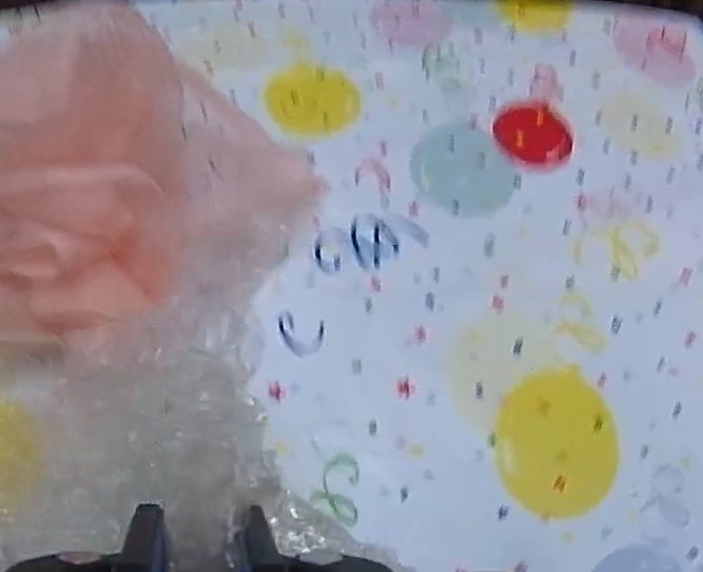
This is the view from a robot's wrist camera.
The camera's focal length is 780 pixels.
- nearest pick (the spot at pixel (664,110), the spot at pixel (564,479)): The spot at pixel (564,479).
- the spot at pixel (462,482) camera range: 0.234m.
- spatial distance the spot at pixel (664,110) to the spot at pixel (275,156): 0.190m.
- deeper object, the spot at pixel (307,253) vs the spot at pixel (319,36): The spot at pixel (319,36).
